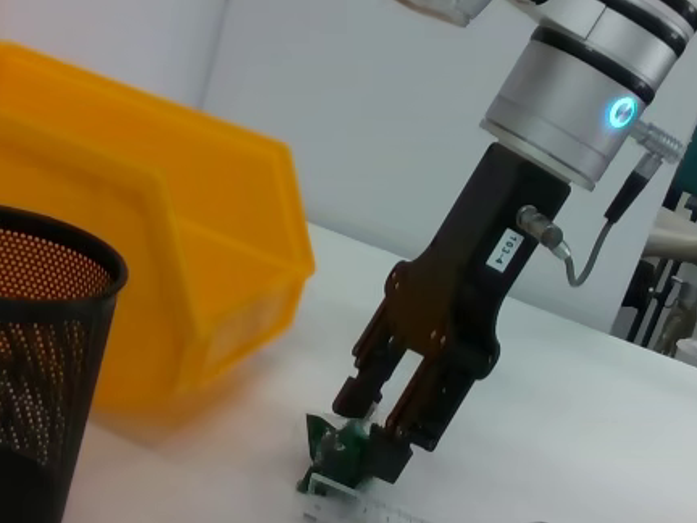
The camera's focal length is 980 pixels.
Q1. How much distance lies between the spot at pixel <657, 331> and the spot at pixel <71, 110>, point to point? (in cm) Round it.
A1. around 227 centimeters

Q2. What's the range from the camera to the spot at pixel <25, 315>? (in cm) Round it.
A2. around 30 centimeters

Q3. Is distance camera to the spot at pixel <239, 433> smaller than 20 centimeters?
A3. no

